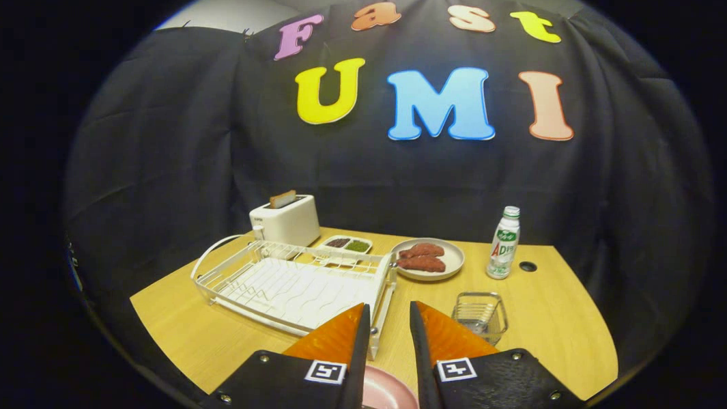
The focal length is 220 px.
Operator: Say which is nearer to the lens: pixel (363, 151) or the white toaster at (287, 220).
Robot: the white toaster at (287, 220)
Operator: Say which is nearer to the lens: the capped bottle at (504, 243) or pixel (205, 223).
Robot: the capped bottle at (504, 243)
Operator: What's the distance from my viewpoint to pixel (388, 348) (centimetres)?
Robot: about 29.4 cm
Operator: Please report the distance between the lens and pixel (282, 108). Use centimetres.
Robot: about 86.6 cm
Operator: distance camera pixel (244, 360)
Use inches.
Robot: about 9.6 in
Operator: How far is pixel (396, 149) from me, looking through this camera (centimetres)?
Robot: about 73.7 cm
